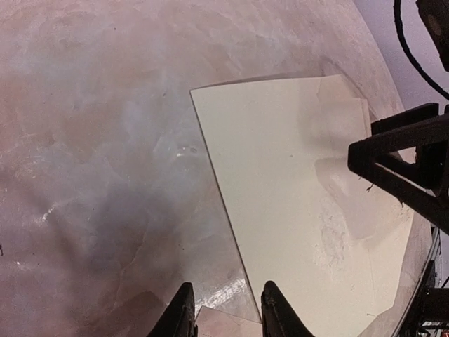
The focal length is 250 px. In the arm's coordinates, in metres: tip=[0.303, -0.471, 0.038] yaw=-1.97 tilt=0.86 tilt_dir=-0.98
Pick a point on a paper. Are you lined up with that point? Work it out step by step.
Paper: at (327, 239)
Where the gripper would land, going straight down: (198, 280)
Gap right in the picture ≈ 0.107 m
Gap up in the picture ≈ 0.014 m
Picture right, in the arm's axes = (cos(yaw), sin(yaw)) = (cos(-1.97), sin(-1.97)) = (-0.389, -0.921)
Picture up, in the arm's axes = (-sin(yaw), cos(yaw)) = (0.921, -0.389)
Move = gap right · picture right + gap up · picture up = 0.107 · (-0.389, -0.921) + 0.014 · (0.921, -0.389) = (-0.029, -0.104) m
Target = tip + move = (0.303, -0.471) + (-0.029, -0.104) = (0.274, -0.575) m
Distance to move = √((-0.029)² + (-0.104)²) = 0.108 m
Lined up (within 0.02 m)? 0.108 ≥ 0.02, so no
